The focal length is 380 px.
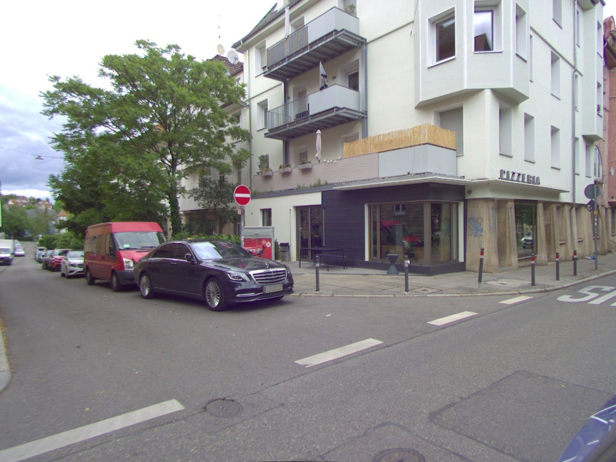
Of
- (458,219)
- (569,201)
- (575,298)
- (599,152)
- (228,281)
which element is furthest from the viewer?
(599,152)

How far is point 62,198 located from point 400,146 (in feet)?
97.4

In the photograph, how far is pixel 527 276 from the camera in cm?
1227

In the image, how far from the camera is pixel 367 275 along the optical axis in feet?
39.3

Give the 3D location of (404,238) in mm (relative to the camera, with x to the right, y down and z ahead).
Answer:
(5238, 397, 20944)

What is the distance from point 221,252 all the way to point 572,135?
1884 cm

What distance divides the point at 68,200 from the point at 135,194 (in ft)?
55.3

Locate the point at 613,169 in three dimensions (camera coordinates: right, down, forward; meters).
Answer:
(19.32, -3.78, 24.79)

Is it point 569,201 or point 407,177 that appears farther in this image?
point 569,201

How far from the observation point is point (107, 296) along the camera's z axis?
10321mm

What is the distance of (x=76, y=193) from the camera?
95.6 feet

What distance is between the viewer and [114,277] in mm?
11787

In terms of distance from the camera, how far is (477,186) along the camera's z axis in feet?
44.5

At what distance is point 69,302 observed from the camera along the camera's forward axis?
9.78 meters

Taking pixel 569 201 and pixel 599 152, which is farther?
pixel 599 152

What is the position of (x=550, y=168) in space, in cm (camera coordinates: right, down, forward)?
(1078, -266, 1733)

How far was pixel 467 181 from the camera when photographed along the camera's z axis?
576 inches

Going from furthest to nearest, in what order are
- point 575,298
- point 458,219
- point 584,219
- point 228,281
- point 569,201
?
point 584,219
point 569,201
point 458,219
point 575,298
point 228,281

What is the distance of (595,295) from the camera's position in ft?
30.7

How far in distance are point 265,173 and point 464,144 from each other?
944 cm

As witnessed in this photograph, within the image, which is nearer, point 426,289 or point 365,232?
point 426,289

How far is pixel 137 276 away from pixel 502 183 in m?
12.4

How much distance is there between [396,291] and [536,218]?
34.7 feet
